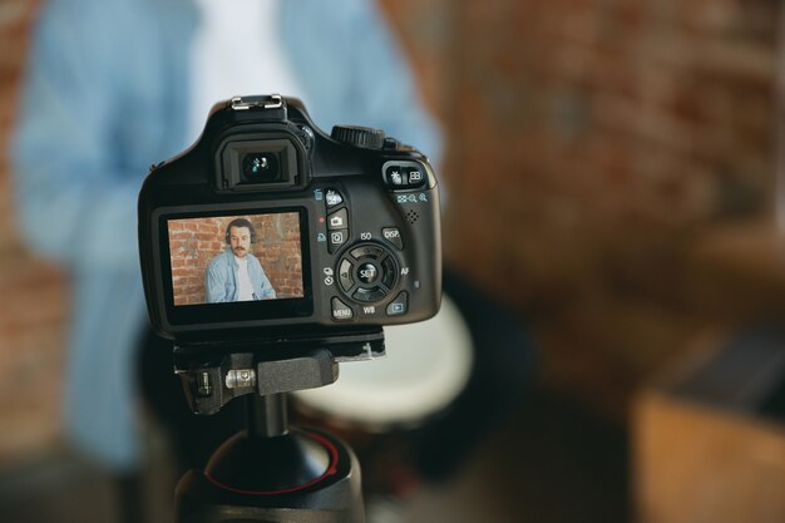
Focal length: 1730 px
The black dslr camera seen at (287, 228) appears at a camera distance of 29.3 inches.
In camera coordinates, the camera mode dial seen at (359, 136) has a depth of 30.1 inches.
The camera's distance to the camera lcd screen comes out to 29.0 inches.
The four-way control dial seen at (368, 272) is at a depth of 30.1 inches.
